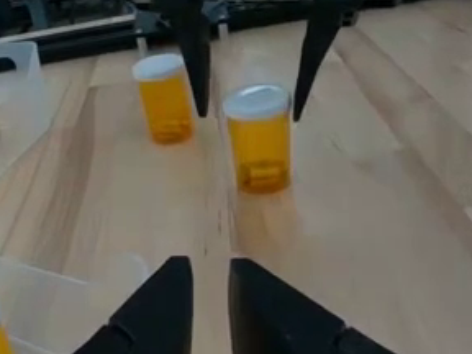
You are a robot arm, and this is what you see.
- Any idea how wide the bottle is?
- 4.0 centimetres
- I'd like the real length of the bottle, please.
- 7.4 centimetres
